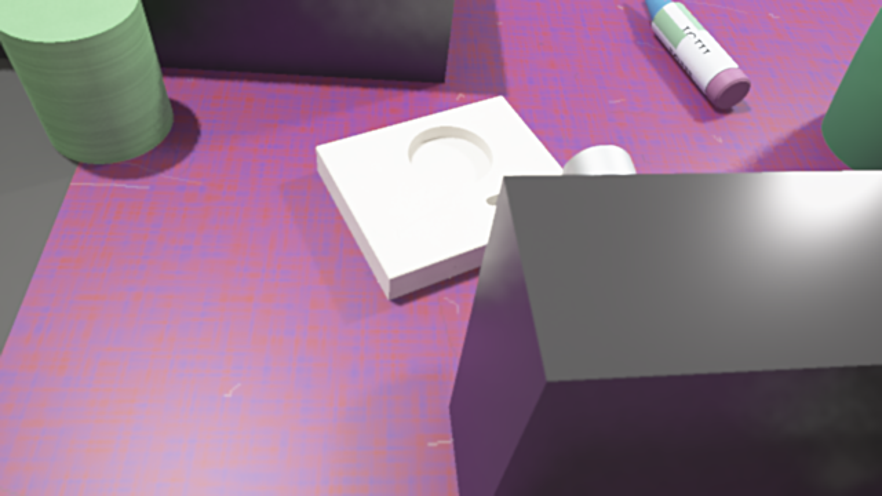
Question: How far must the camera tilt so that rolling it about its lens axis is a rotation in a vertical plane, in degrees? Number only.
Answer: 52

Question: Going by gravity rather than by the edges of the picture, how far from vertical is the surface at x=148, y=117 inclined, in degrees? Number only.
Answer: 0

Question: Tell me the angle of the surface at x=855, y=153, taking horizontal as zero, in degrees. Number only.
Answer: 81

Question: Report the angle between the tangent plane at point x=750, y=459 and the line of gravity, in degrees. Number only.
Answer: 0

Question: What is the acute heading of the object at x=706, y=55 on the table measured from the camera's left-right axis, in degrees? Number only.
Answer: 73

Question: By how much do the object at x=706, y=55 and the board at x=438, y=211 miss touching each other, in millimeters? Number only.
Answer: 97

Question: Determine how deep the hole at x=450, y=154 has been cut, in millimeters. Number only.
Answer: 6

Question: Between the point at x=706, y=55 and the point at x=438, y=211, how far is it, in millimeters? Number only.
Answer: 163

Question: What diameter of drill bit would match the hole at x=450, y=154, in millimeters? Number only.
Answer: 34

